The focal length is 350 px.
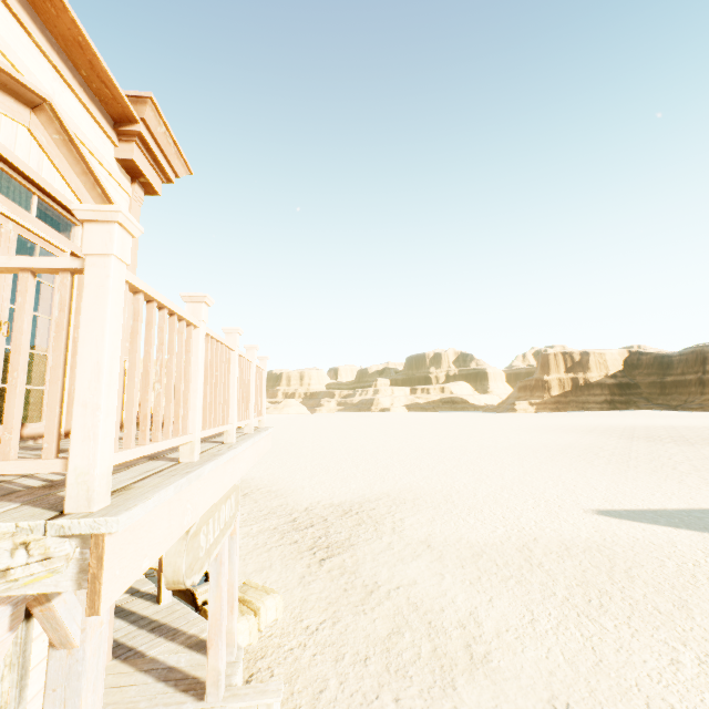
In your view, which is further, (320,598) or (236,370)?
(320,598)

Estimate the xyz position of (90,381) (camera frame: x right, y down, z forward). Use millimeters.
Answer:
(-901, 93, 1209)

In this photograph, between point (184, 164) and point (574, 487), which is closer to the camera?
point (184, 164)

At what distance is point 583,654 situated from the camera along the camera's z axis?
527 cm

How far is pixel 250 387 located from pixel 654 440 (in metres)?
38.2

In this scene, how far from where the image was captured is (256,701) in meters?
4.03

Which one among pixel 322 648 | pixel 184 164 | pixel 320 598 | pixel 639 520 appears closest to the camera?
pixel 322 648

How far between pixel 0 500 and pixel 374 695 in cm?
531

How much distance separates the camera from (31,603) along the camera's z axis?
1.49m

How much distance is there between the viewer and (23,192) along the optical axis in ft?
12.0

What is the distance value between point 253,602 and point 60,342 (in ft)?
21.3

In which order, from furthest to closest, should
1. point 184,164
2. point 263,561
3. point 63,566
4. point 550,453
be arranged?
point 550,453 > point 263,561 > point 184,164 > point 63,566

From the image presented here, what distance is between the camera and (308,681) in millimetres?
4852

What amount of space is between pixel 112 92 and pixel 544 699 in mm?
9329

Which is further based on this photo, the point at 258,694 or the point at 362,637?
the point at 362,637

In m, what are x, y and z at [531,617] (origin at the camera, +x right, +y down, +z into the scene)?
(3.08, 4.58, 6.17)

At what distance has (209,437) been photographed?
3.84m

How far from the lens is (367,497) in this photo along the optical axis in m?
14.1

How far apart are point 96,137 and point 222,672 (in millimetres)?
6694

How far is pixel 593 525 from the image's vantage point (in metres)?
10.5

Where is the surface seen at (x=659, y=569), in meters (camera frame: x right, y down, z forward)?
(6.68, 4.72, 7.76)

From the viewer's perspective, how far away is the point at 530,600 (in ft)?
21.9

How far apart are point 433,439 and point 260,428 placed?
32.1 m
